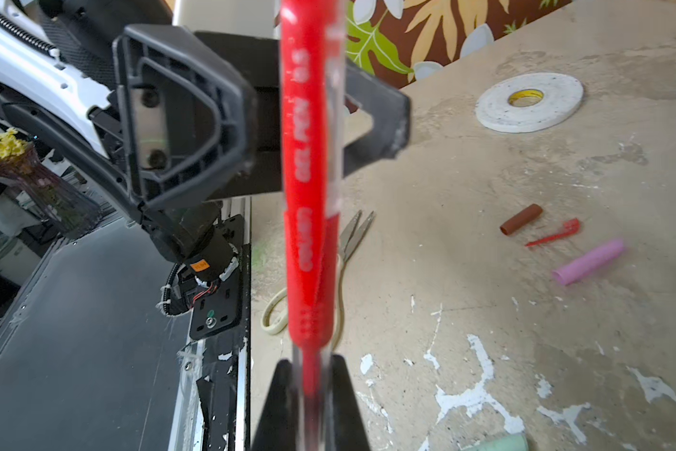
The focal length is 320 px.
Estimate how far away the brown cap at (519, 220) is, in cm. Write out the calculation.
Actual size: about 4.5 cm
Opposite edges: (502, 232), (540, 206)
Size in pixels = sqrt((540 - 502)^2 + (232 - 206)^2) = 46 px
Depth = focal length * actual size / size in pixels = 320 * 4.5 / 46 = 31.3 cm
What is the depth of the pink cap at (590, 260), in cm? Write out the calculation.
Actual size: about 6.3 cm
Opposite edges: (556, 280), (623, 243)
Size in pixels = sqrt((623 - 556)^2 + (280 - 243)^2) = 77 px
Depth = focal length * actual size / size in pixels = 320 * 6.3 / 77 = 26.2 cm
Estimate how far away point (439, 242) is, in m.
0.36
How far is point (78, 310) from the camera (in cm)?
57.9
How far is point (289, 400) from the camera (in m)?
0.08
